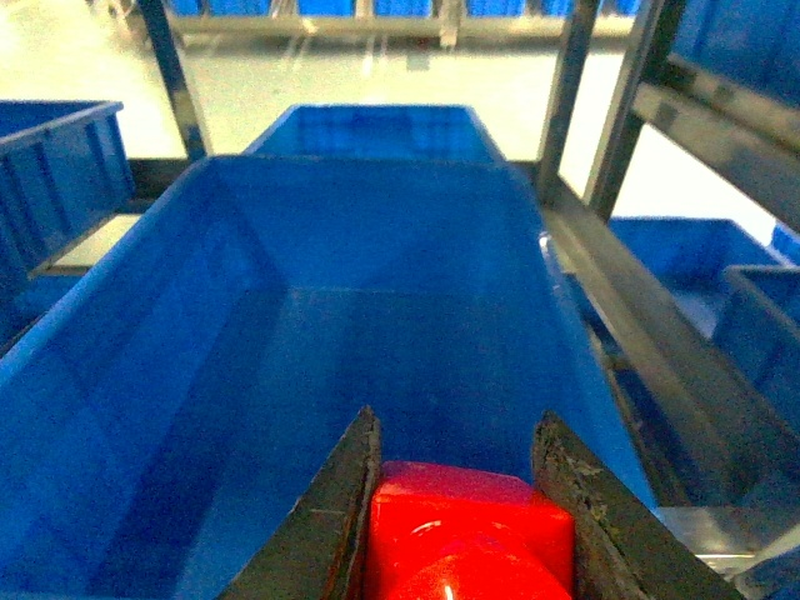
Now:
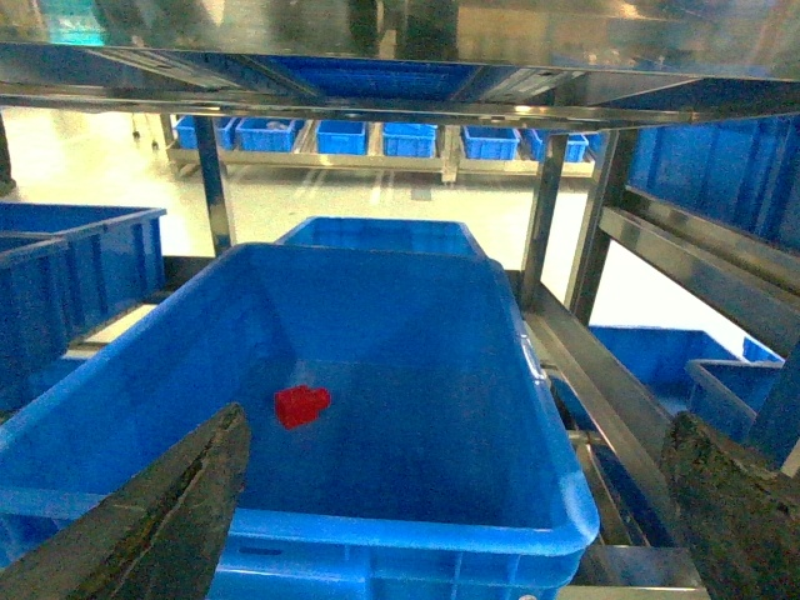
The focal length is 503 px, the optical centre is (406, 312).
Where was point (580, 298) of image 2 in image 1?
[603, 191]
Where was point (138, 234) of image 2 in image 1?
[92, 135]
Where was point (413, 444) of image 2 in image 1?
[424, 389]
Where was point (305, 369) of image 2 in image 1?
[297, 300]
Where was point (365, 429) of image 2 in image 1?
[369, 373]
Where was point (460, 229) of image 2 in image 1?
[468, 115]
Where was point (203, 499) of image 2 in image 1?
on the gripper
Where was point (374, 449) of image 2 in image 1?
[380, 398]
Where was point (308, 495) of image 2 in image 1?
[309, 459]
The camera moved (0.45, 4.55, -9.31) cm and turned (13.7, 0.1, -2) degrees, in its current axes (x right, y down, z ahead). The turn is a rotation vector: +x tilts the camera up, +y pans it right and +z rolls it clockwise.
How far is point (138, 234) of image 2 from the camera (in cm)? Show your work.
Match in image 1: (92, 135)
Lens distortion: small
Corrected for the turn = (92, 135) rotated by (-13.7, -0.1, 2) degrees = (112, 252)
Shift in x = 112 - 138 = -26 px
Pixels from centre = 112 - 406 = -294 px
Depth = (focal length * move right - pixels from centre * move ahead) / shift = (503 * 0.45 - (-294) * (-9.31)) / (-26) = (226.35 - 2737.14) / (-26) = -2510.79 / (-26) = 96.6 cm
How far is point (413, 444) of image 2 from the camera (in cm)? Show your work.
Match in image 1: (424, 389)
Lens distortion: small
Corrected for the turn = (424, 389) rotated by (-13.7, -0.1, 2) degrees = (419, 520)
Shift in y = 520 - 444 = 76 px
Pixels from centre = 520 - 312 = 208 px
Depth = (focal length * move down - pixels from centre * move ahead) / shift = (503 * 4.55 - 208 * (-9.31)) / 76 = (2288.65 - (-1936.48)) / 76 = 4225.13 / 76 = 55.6 cm
